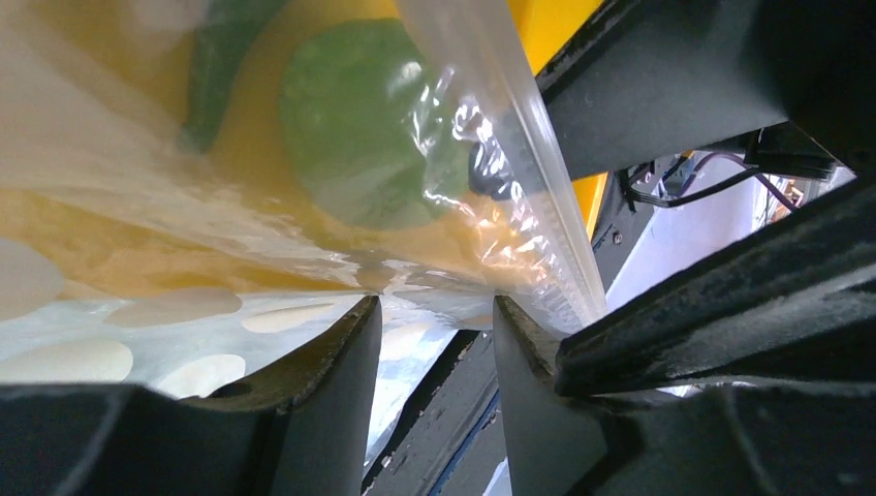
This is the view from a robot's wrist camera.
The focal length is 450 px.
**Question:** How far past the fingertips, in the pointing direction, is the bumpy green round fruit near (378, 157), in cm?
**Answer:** Approx. 4.0 cm

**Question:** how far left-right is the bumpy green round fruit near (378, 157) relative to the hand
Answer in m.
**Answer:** 0.020 m to the left

